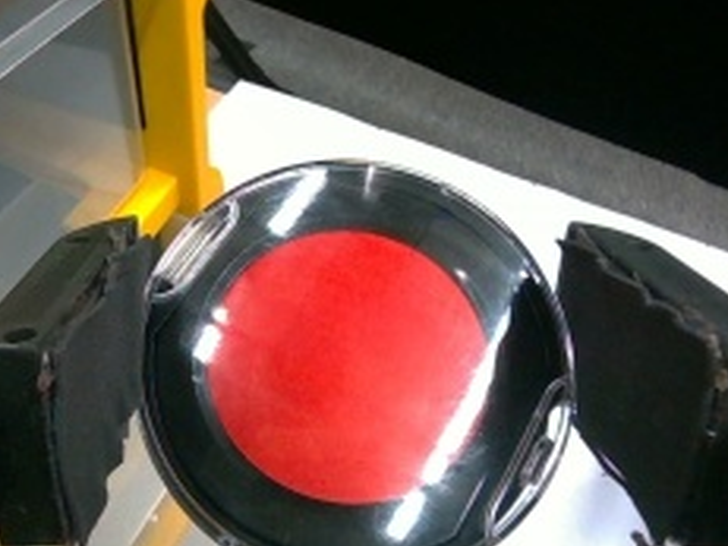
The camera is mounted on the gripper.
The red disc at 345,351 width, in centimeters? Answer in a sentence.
The estimated width of the red disc at 345,351 is 3 centimeters.

